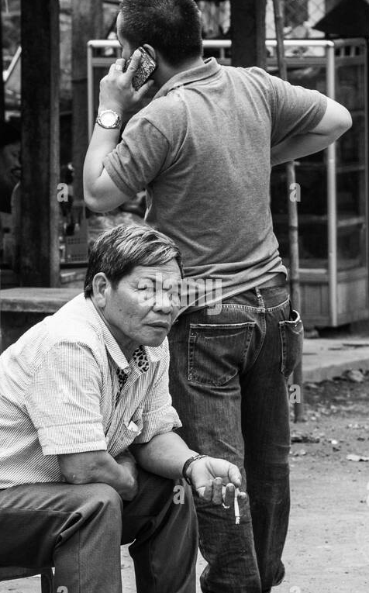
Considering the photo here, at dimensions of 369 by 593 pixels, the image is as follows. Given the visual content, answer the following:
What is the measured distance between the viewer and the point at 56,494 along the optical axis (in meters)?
9.14

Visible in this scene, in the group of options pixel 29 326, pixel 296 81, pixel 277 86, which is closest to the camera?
pixel 277 86

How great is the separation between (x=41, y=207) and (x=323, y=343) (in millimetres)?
3965

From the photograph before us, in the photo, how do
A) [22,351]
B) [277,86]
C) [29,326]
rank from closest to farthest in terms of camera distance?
[22,351], [277,86], [29,326]

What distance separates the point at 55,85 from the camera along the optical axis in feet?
64.0

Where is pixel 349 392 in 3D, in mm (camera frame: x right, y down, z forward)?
(995, 581, 20621)

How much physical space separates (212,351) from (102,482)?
1.61m

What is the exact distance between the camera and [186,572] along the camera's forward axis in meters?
9.70

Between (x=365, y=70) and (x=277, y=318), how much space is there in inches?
498

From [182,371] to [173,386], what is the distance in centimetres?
8

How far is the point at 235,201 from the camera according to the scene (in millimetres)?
10753

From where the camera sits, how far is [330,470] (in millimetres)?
16652

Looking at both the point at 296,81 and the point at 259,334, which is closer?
the point at 259,334

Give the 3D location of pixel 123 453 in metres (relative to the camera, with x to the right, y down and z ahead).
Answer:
(-0.17, 0.44, 9.64)

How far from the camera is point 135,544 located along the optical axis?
31.9 ft

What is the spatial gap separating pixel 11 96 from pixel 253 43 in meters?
17.3

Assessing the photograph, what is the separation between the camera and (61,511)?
9.08 meters

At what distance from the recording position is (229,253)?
1079 cm

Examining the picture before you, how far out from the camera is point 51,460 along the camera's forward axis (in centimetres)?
930

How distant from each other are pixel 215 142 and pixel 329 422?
8.49m

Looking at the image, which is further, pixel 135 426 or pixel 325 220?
pixel 325 220

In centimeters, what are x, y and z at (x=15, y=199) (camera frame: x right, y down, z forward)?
(-100, -57, 2016)

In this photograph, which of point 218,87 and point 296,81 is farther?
point 296,81
